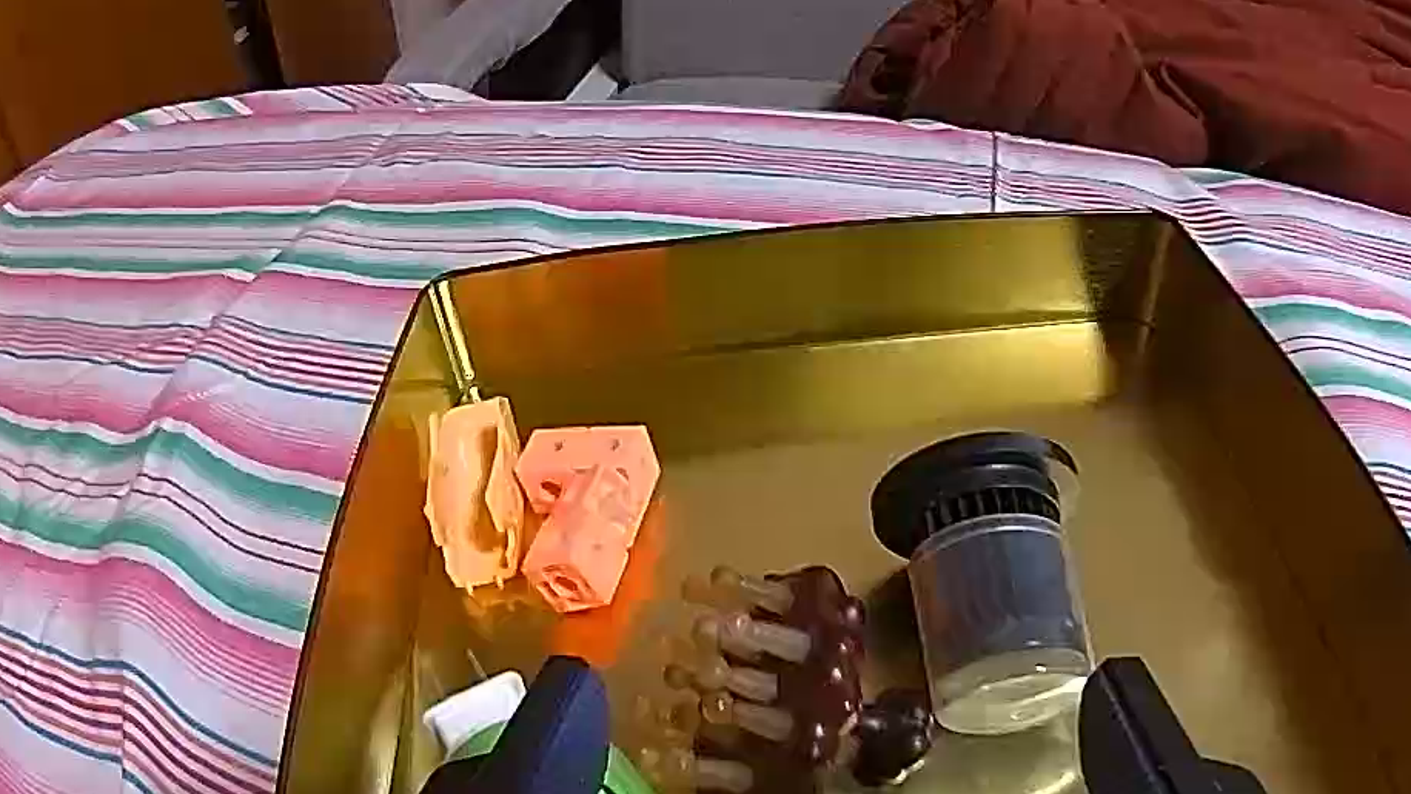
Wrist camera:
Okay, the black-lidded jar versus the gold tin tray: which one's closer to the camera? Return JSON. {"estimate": "black-lidded jar"}
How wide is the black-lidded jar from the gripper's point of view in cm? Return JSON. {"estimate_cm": 4}
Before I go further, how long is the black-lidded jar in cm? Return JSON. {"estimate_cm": 8}
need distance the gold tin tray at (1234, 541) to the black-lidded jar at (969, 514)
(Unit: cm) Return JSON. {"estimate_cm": 11}
